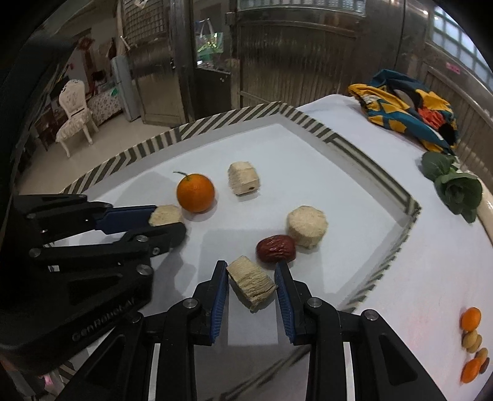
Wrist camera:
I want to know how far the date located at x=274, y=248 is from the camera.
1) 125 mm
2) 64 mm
1
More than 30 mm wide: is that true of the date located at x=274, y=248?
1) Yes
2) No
2
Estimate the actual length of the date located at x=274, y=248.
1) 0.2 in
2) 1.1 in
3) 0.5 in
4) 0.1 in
2
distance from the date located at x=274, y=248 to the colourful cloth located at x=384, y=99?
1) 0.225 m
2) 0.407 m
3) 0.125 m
2
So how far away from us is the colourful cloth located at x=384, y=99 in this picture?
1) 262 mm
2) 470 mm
1
